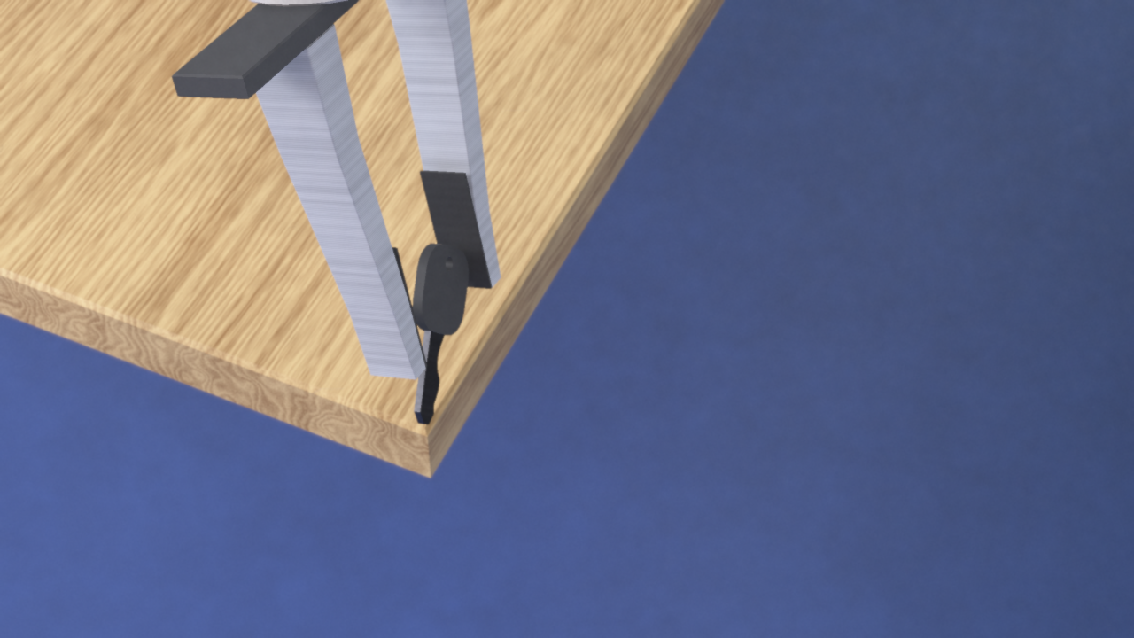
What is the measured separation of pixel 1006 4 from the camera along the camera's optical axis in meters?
1.917

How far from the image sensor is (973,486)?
1591 millimetres

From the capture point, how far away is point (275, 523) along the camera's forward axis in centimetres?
157.2

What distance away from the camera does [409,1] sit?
0.586 meters

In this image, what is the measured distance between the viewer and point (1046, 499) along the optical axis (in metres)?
1.584

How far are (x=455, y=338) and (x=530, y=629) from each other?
728mm

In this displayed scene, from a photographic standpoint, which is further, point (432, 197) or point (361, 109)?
point (361, 109)

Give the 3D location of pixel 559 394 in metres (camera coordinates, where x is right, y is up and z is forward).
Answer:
(-0.006, -0.056, 1.645)

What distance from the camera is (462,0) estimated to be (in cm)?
58.9

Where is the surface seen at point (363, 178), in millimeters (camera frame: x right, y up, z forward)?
(-51, 35, 553)

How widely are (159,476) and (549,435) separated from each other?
28.4cm

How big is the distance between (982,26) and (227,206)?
1168mm

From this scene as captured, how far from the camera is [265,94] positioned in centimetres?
53.7

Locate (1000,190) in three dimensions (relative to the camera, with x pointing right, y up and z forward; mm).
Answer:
(348, 104, 1777)

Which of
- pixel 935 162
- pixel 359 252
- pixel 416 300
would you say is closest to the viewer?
pixel 359 252

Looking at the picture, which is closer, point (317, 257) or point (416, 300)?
point (416, 300)

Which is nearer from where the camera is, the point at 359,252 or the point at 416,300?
the point at 359,252

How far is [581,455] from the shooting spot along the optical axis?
1.610 metres

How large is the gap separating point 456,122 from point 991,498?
1057 millimetres

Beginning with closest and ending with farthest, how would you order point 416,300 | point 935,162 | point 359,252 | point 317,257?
point 359,252
point 416,300
point 317,257
point 935,162

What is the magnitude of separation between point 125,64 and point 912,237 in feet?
3.119

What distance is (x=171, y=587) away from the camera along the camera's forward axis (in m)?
1.538

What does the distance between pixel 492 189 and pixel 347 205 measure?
31.6cm
